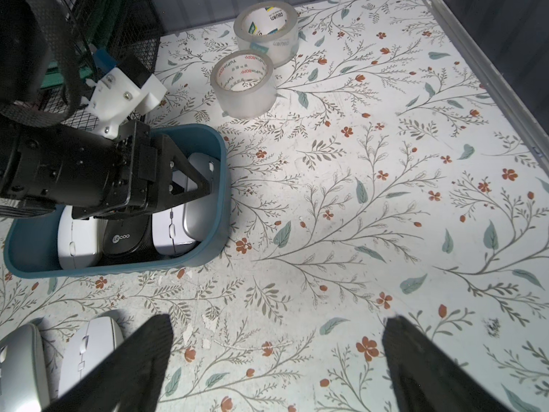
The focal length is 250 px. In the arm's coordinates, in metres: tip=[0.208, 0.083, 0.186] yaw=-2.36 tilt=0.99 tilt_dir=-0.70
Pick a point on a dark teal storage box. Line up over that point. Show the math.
Dark teal storage box: pixel (31, 260)
Going straight down, the gripper lands at: (304, 335)
Error right in the picture ~ -0.302 m
Error up in the picture ~ 0.063 m
Picture right, in the arm's axes = (cos(yaw), sin(yaw)) = (cos(-2.36), sin(-2.36)) = (-0.710, -0.704)
Picture up, in the arm's axes = (-sin(yaw), cos(yaw)) = (0.704, -0.710)
Move = error right * picture right + error up * picture up = -0.302 * (-0.710, -0.704) + 0.063 * (0.704, -0.710) = (0.259, 0.168) m
Target = tip + move = (0.208, 0.083) + (0.259, 0.168) = (0.467, 0.251) m
Length of the move = sqrt(0.259**2 + 0.168**2) = 0.309 m
Lined up already (within 0.02 m)? 0.309 >= 0.02, so no
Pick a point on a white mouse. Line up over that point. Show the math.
White mouse: pixel (97, 337)
Going straight down, the gripper lands at: (304, 335)
Error right in the picture ~ -0.211 m
Error up in the picture ~ -0.006 m
Picture right, in the arm's axes = (cos(yaw), sin(yaw)) = (cos(-2.36), sin(-2.36)) = (-0.710, -0.704)
Picture up, in the arm's axes = (-sin(yaw), cos(yaw)) = (0.704, -0.710)
Move = error right * picture right + error up * picture up = -0.211 * (-0.710, -0.704) + (-0.006) * (0.704, -0.710) = (0.146, 0.153) m
Target = tip + move = (0.208, 0.083) + (0.146, 0.153) = (0.354, 0.236) m
Length of the move = sqrt(0.146**2 + 0.153**2) = 0.211 m
Lined up already (within 0.02 m)? 0.211 >= 0.02, so no
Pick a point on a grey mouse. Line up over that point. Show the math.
Grey mouse: pixel (14, 374)
Going straight down, the gripper lands at: (304, 335)
Error right in the picture ~ -0.288 m
Error up in the picture ~ -0.036 m
Picture right, in the arm's axes = (cos(yaw), sin(yaw)) = (cos(-2.36), sin(-2.36)) = (-0.710, -0.704)
Picture up, in the arm's axes = (-sin(yaw), cos(yaw)) = (0.704, -0.710)
Move = error right * picture right + error up * picture up = -0.288 * (-0.710, -0.704) + (-0.036) * (0.704, -0.710) = (0.179, 0.228) m
Target = tip + move = (0.208, 0.083) + (0.179, 0.228) = (0.387, 0.311) m
Length of the move = sqrt(0.179**2 + 0.228**2) = 0.290 m
Lined up already (within 0.02 m)? 0.290 >= 0.02, so no
